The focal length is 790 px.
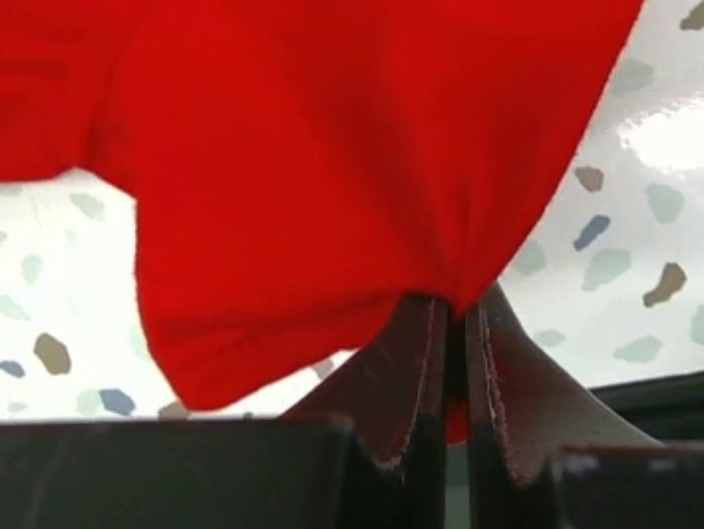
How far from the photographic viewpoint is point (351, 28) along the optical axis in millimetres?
231

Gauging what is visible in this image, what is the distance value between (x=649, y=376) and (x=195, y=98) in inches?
7.45

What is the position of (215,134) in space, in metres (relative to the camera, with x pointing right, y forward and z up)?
(-0.041, 0.243, 0.040)

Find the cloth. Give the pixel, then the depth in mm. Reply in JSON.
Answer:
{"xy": [311, 44], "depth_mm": 234}

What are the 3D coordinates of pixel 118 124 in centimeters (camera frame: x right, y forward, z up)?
(-7.5, 26.2, 4.6)

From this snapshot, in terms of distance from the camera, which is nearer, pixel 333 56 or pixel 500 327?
pixel 500 327

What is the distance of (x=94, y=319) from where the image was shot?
33.2 centimetres

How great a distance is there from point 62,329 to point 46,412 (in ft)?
0.134

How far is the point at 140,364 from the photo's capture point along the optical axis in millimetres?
335

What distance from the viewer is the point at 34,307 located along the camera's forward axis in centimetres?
33.7

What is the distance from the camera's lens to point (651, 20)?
0.801 feet

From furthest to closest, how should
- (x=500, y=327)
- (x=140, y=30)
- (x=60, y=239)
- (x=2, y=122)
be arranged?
(x=60, y=239) > (x=2, y=122) > (x=140, y=30) > (x=500, y=327)

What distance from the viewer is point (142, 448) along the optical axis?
36 mm

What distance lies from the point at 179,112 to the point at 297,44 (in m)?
0.043

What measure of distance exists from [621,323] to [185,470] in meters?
0.270

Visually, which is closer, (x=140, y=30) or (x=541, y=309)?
(x=140, y=30)

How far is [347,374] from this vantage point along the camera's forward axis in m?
0.096

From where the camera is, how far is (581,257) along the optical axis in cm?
27.7
